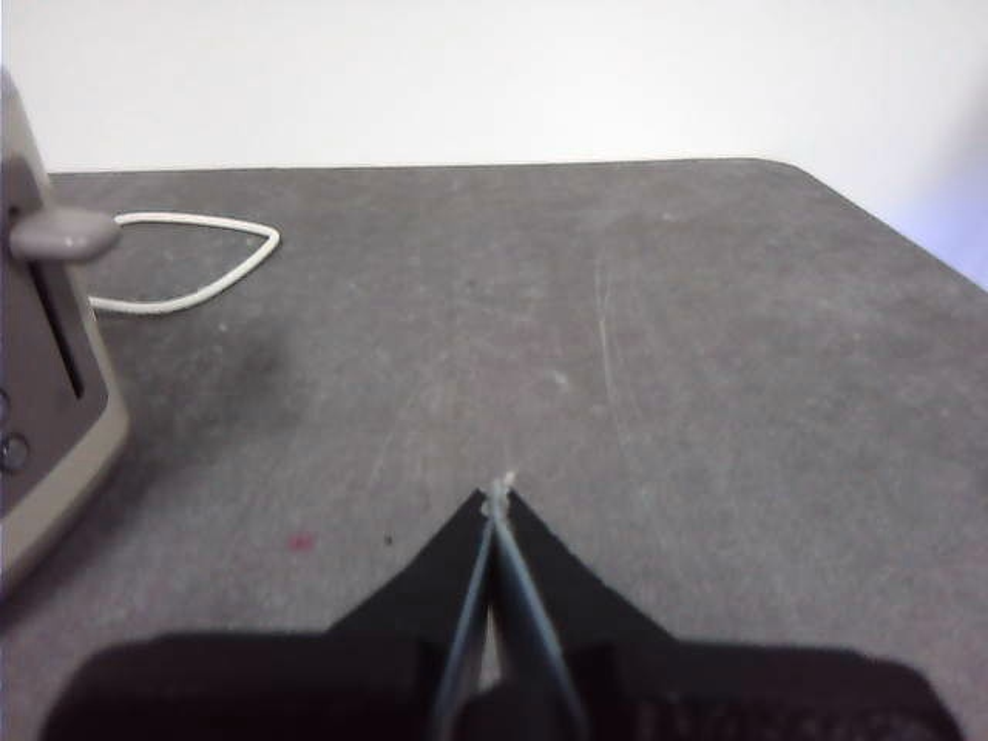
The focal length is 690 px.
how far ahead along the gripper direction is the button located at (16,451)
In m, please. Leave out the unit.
0.105

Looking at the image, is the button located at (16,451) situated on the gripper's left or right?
left

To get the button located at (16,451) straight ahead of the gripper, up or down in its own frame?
down

